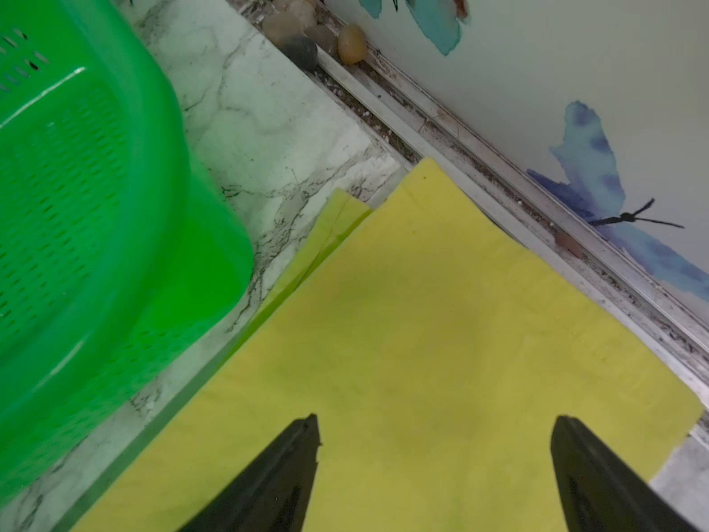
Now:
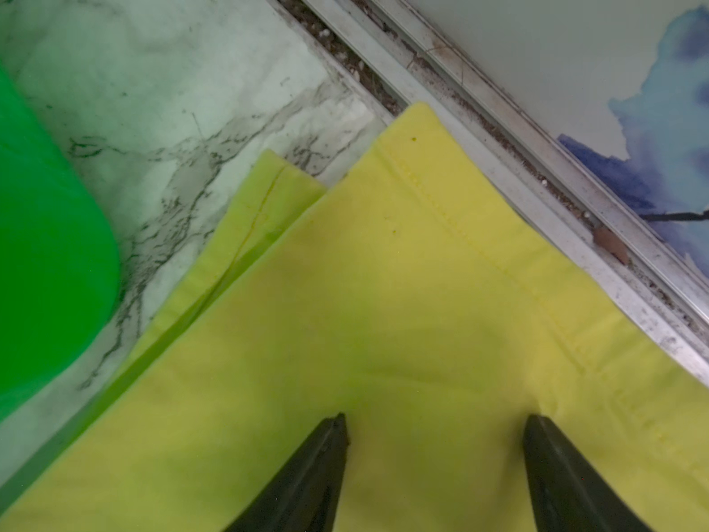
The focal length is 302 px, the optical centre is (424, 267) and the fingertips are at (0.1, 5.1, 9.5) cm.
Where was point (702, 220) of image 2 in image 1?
[621, 221]
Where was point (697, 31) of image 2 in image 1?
[579, 112]
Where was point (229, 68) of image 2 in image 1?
[312, 141]
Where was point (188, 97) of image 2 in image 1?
[289, 159]
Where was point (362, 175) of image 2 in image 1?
[395, 200]
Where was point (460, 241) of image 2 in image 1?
[452, 240]
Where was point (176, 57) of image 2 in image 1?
[282, 136]
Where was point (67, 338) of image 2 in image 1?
[224, 302]
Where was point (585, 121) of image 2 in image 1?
[540, 160]
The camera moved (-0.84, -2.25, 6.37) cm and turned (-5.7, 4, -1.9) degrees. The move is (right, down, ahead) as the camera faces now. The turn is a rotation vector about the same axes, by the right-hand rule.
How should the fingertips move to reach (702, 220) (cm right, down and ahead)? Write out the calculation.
Match in image 1: (621, 221)
Lens distortion: small
With the camera's turn undone = (621, 221) rotated by (5.7, -4, 1.9) degrees = (597, 198)
Parallax in x = 597 - 702 = -105 px
Pixels from centre = 597 - 424 = 173 px
Depth = (focal length * move right - pixels from centre * move ahead) / parallax = (302 * (-0.84) - 173 * 6.37) / (-105) = (-253.68 - 1102.01) / (-105) = -1355.69 / (-105) = 12.9 cm
Right of the camera = (x - centre x) * depth / focal length = (702 - 424) * 12.9 / 302 = 11.9 cm
Down from the camera = (y - centre y) * depth / focal length = (220 - 267) * 12.9 / 302 = -2.0 cm
Offset = (right, down, depth) - fingertips = (11.9, -2.0, 12.9) - (0.1, 5.1, 9.5) = (11.8, -7.1, 3.4) cm
If I closed now, would that point be between the fingertips? no
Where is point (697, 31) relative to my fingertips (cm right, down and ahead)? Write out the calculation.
Match in image 1: (579, 112)
Lens distortion: small
With the camera's turn undone = (579, 112) rotated by (5.7, -4, 1.9) degrees = (567, 83)
Parallax in x = 567 - 697 = -130 px
Pixels from centre = 567 - 424 = 143 px
Depth = (focal length * move right - pixels from centre * move ahead) / parallax = (302 * (-0.84) - 143 * 6.37) / (-130) = (-253.68 - 910.91) / (-130) = -1164.59 / (-130) = 9.0 cm
Right of the camera ≈ 8.2 cm
Down from the camera ≈ -6.6 cm
Offset = (right, down, depth) - fingertips = (8.2, -6.6, 9.0) - (0.1, 5.1, 9.5) = (8.1, -11.7, -0.5) cm
If I closed now, would that point be between the fingertips? no
